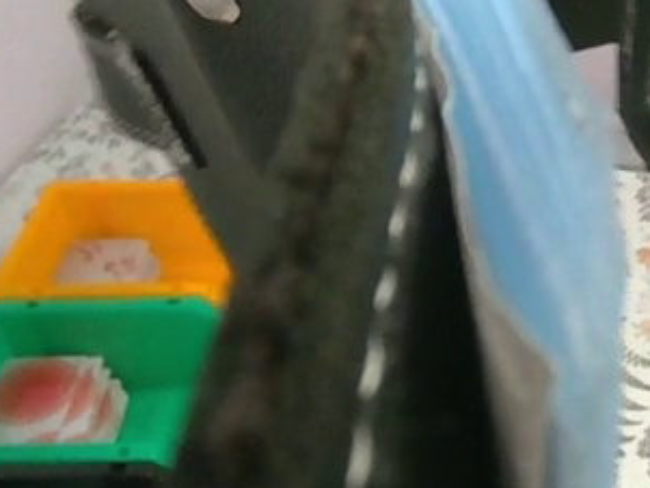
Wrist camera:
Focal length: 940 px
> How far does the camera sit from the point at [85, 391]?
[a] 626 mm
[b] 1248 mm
[a] 626 mm
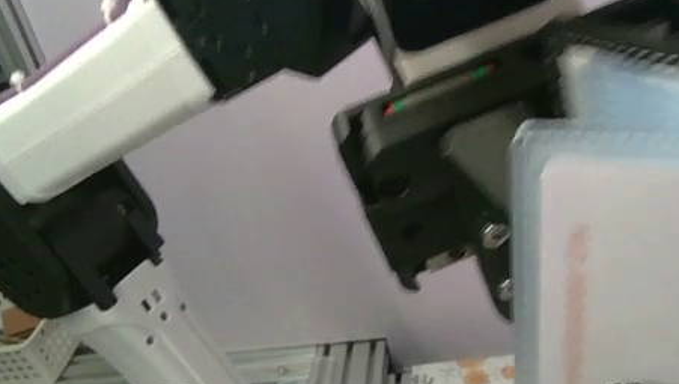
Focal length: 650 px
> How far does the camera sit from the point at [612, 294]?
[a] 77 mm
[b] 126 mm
[a] 77 mm
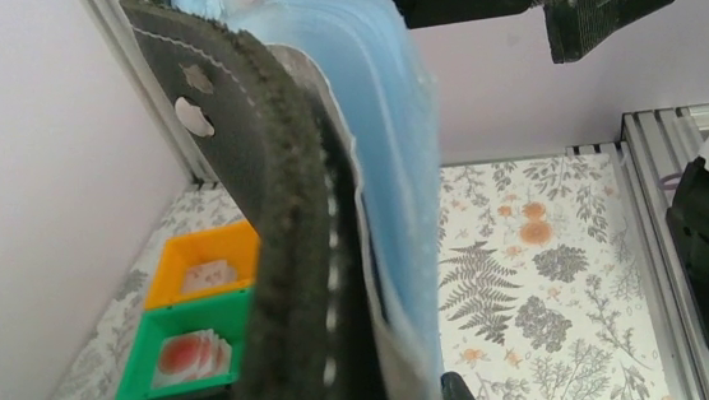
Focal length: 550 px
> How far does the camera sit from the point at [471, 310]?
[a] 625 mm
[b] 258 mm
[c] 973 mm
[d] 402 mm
[a] 625 mm
